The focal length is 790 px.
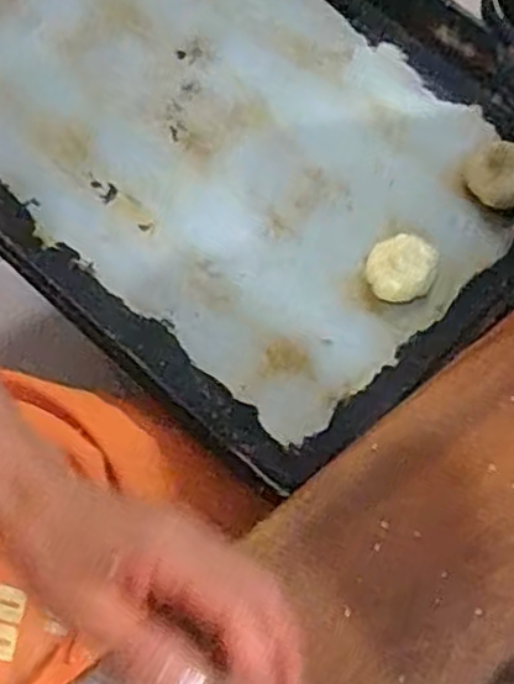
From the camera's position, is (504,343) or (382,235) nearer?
(504,343)

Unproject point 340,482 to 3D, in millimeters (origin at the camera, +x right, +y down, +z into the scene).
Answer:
(40, 68, 375)

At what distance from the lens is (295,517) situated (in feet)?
1.21

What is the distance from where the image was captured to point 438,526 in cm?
36.5

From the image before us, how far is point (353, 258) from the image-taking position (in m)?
0.62

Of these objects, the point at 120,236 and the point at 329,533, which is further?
the point at 120,236

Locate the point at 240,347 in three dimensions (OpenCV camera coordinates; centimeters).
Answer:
(-1.2, 0.4, 58.6)

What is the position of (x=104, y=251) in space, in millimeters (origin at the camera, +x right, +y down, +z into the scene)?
(-118, -70, 613)

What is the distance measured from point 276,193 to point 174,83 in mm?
138

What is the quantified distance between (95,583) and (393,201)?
0.44m

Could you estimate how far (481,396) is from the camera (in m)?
0.39

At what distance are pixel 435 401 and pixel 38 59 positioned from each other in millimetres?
492

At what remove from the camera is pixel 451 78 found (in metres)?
0.68

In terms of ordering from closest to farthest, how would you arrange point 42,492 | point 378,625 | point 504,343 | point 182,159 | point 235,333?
point 42,492 → point 378,625 → point 504,343 → point 235,333 → point 182,159

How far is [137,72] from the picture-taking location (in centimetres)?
68.4

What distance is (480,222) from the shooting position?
2.063 ft

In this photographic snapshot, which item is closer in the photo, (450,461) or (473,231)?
(450,461)

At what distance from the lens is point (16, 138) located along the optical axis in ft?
2.14

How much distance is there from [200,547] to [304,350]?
30.3cm

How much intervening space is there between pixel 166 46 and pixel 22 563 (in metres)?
0.53

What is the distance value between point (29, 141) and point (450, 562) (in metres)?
0.48

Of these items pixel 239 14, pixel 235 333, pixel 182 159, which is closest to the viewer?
pixel 235 333

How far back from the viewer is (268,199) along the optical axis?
0.64m
